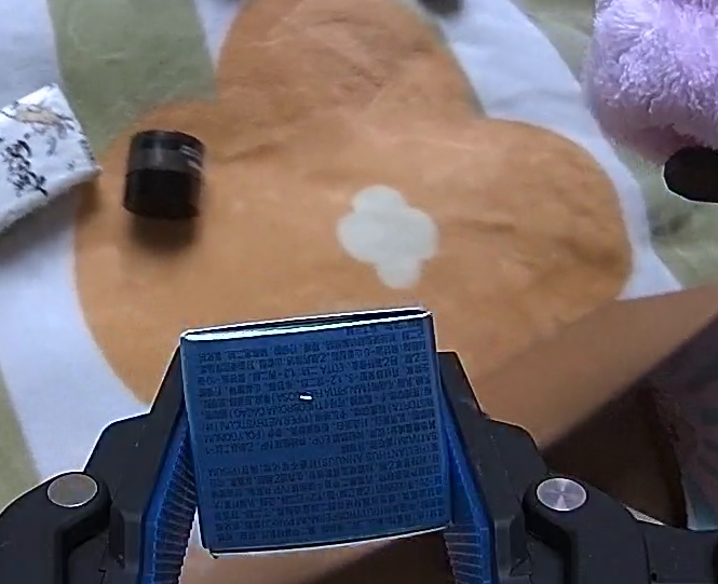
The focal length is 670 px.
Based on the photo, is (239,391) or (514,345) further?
(514,345)

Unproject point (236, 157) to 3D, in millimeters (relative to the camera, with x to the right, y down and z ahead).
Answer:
(-62, -68, 331)

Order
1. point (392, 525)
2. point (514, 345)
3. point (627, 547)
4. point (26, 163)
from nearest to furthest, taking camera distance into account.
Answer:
point (627, 547)
point (392, 525)
point (26, 163)
point (514, 345)

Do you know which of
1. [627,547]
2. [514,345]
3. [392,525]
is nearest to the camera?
[627,547]

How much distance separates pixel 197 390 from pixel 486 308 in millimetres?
266

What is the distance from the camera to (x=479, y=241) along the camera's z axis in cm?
35.3

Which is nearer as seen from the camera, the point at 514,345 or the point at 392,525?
the point at 392,525

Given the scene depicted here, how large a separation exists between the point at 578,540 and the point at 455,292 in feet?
0.89

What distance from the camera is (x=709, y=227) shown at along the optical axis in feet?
1.32

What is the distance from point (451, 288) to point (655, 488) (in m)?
0.18

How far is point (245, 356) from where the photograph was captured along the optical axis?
9.7cm

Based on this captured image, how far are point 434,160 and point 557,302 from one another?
0.10 metres

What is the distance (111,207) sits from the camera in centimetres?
30.5

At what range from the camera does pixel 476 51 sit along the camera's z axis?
38.8 centimetres

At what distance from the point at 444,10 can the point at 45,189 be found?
25.9 centimetres

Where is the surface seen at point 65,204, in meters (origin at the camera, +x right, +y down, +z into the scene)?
(-0.141, -0.040, 0.298)

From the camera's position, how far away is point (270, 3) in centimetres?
34.8

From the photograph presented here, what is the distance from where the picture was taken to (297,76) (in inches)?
13.70

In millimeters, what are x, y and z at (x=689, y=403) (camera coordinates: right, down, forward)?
(181, 65, 333)

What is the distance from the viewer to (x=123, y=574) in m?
0.07

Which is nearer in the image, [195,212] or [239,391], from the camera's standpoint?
[239,391]

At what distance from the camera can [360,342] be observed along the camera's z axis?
0.10 m

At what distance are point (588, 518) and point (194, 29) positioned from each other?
1.071 feet
